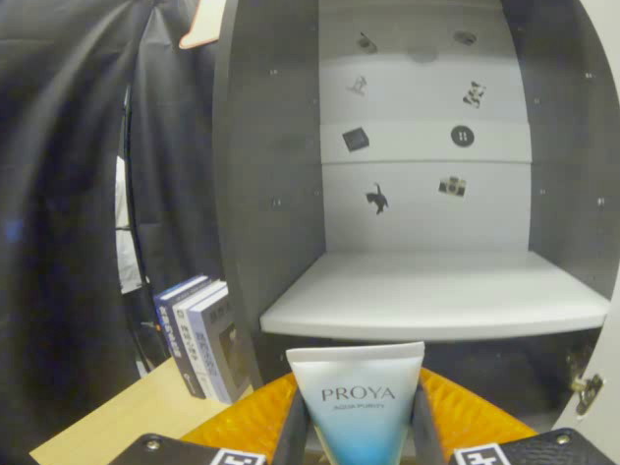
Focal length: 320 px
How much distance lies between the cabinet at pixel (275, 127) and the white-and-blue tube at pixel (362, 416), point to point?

Around 30.9 centimetres.

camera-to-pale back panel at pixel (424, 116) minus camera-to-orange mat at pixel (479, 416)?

Around 37.3 centimetres.

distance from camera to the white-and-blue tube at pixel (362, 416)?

Around 11.1 centimetres.

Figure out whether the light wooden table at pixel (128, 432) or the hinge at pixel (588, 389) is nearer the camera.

The hinge.

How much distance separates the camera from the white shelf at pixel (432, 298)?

Around 28.3 centimetres.

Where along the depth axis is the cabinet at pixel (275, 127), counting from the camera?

Around 32.6 centimetres.

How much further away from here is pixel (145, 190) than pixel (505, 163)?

Around 33.8 centimetres.

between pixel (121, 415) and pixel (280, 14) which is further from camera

Pixel (121, 415).

